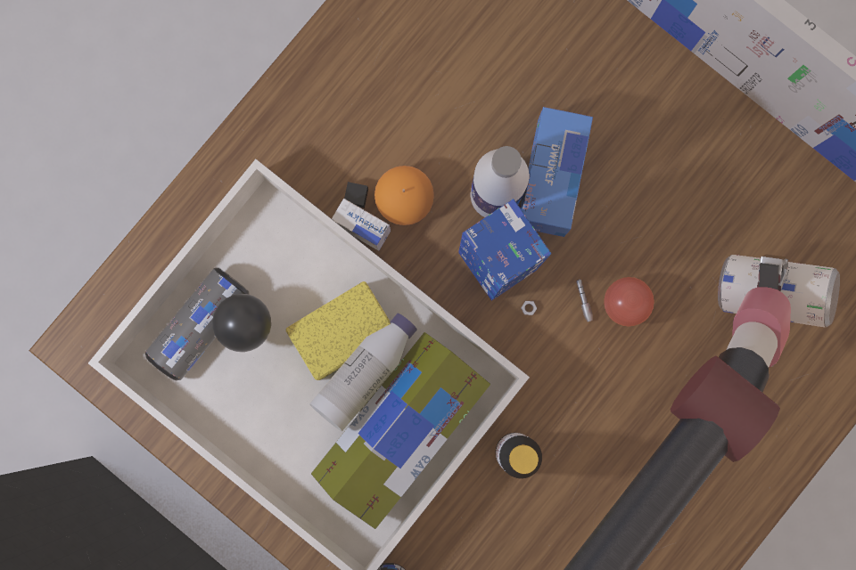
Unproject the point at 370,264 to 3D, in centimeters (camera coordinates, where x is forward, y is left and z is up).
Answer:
(150.2, 6.9, 2.4)

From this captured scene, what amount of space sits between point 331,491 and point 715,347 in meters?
0.486

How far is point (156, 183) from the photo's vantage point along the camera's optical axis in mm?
2398

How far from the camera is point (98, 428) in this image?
92.97 inches

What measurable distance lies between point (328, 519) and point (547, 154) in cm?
49.8

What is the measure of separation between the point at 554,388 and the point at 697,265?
227mm

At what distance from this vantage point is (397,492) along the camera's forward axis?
1.416 meters

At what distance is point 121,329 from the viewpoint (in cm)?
142.4

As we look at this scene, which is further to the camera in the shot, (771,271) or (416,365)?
(416,365)

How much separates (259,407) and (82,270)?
1.022 m

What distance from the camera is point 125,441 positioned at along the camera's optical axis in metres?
2.360

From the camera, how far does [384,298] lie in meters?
1.498

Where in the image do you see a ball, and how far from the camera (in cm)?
(242,322), 139.9 cm

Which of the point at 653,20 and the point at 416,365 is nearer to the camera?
the point at 416,365

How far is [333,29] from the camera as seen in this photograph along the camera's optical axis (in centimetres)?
152.8

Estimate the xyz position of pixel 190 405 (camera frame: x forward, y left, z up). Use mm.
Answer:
(1489, 282, -143)

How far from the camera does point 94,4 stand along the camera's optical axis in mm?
2427

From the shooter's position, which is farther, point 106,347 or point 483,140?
point 483,140
